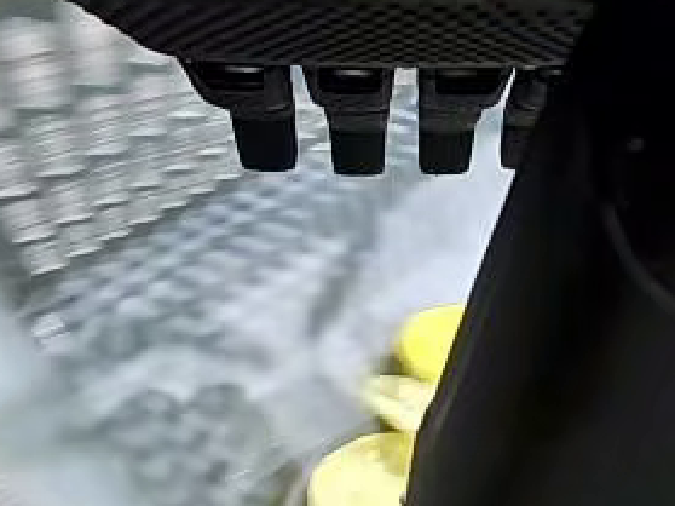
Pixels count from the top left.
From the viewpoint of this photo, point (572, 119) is 5.9 cm away.
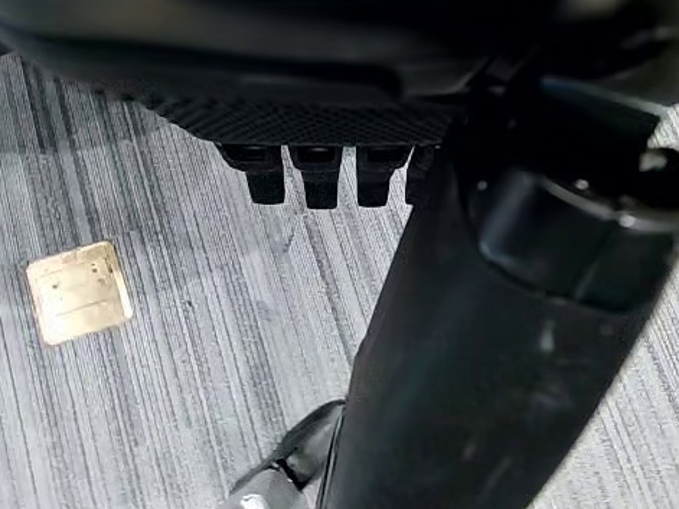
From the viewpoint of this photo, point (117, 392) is 59.2 cm away.
